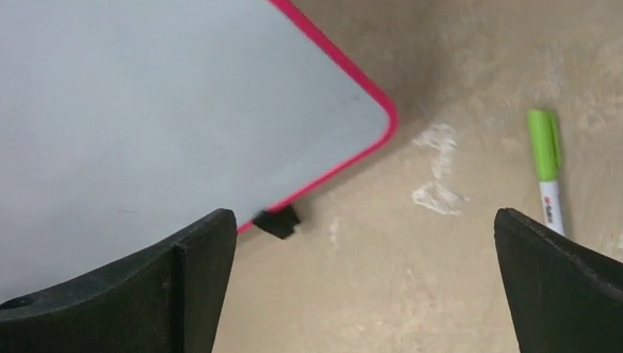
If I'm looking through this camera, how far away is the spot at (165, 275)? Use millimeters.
about 102 mm
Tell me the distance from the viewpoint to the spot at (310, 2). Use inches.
about 12.8 in
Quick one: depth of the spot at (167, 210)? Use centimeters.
about 31.8 cm
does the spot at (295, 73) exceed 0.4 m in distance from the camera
no
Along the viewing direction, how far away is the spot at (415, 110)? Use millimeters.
about 294 mm
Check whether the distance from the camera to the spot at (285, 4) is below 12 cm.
no
